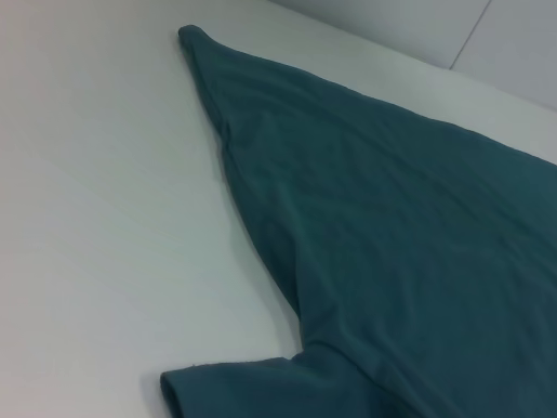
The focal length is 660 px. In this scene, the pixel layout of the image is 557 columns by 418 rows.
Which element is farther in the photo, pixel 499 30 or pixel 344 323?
pixel 499 30

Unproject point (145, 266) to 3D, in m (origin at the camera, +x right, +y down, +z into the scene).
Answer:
(-0.062, 0.027, 0.306)

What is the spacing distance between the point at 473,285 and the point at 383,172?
140mm

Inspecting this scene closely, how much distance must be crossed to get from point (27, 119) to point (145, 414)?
0.208m

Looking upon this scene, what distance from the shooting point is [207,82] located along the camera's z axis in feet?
1.745

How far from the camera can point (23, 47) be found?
0.452 metres

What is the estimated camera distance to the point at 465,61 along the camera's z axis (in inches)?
41.84

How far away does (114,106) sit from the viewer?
0.435 metres

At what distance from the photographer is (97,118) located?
0.411m

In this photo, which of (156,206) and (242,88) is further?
(242,88)

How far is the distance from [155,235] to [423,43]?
80.0 cm

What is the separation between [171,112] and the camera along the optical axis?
0.467 meters

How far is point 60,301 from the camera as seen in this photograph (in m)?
0.264

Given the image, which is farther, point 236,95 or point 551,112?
point 551,112

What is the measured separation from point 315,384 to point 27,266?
133 millimetres

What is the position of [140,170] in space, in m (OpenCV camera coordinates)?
(-0.080, -0.022, 0.379)

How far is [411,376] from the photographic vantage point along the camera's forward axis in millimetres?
316

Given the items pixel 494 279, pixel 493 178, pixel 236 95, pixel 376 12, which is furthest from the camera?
pixel 376 12

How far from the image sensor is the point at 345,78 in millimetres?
755

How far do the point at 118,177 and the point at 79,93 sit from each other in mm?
97

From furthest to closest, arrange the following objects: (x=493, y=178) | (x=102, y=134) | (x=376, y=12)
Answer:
(x=376, y=12)
(x=493, y=178)
(x=102, y=134)

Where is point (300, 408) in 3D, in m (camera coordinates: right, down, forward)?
(0.009, 0.082, 0.273)

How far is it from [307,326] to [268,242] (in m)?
0.068
